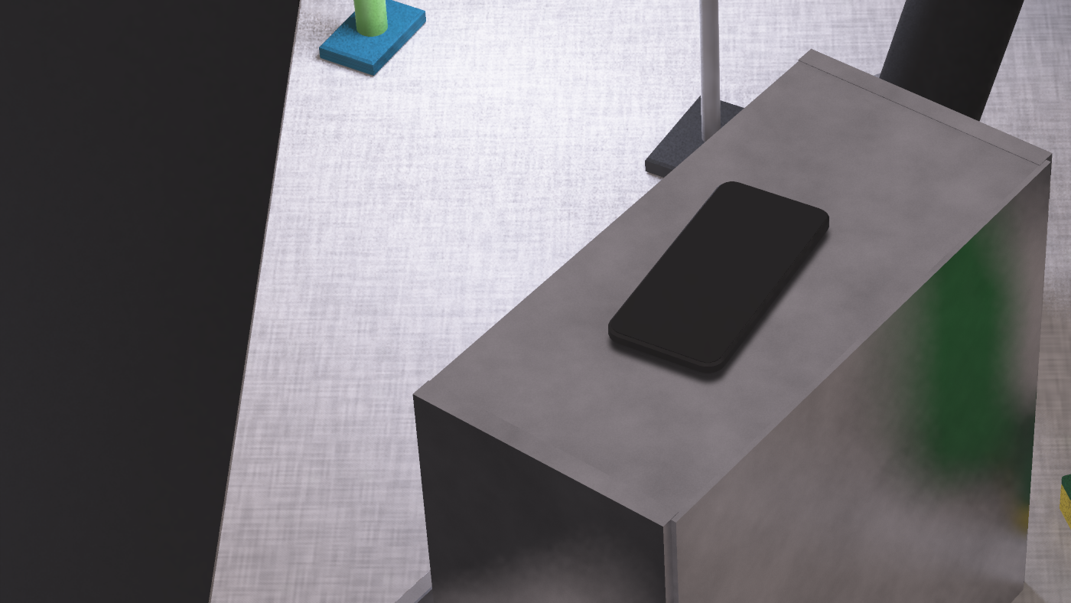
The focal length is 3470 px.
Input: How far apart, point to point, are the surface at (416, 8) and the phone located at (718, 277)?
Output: 0.89 m.
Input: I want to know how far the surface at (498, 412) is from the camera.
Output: 1.98 m.
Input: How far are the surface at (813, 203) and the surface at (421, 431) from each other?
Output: 0.29 m.
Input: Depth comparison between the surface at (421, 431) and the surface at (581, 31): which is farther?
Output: The surface at (581, 31).
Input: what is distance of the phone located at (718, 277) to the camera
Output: 2.05 m.
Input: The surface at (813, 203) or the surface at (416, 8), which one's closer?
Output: The surface at (813, 203).
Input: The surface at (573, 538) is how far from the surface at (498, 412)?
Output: 0.08 m.
